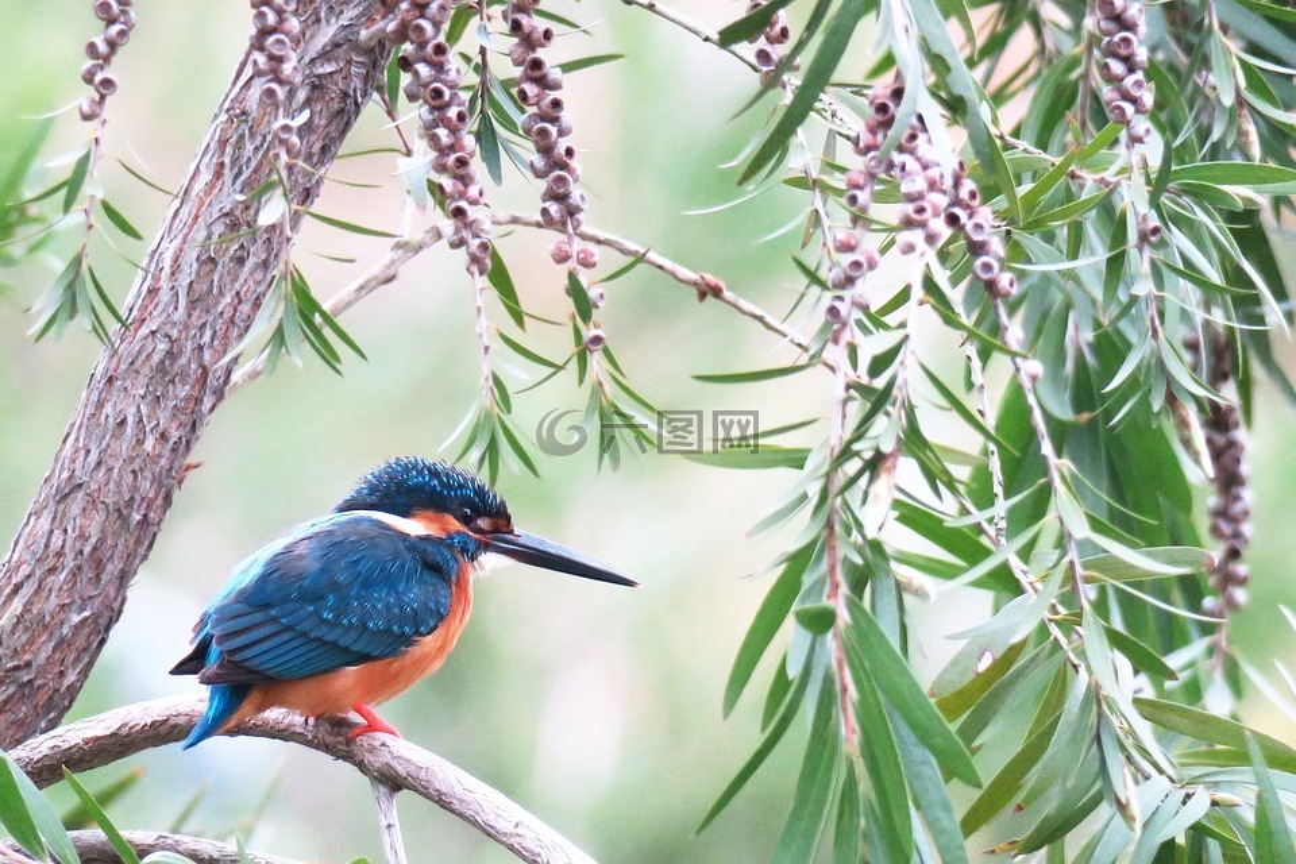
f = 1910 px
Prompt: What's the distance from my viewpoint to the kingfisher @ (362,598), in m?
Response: 0.509 m

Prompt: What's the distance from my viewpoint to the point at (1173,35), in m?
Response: 0.497 m

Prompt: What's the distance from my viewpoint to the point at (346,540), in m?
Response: 0.517 m

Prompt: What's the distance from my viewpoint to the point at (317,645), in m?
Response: 0.494 m

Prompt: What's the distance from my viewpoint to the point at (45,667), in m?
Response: 0.451 m

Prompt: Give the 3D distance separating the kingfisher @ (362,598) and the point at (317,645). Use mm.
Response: 21 mm

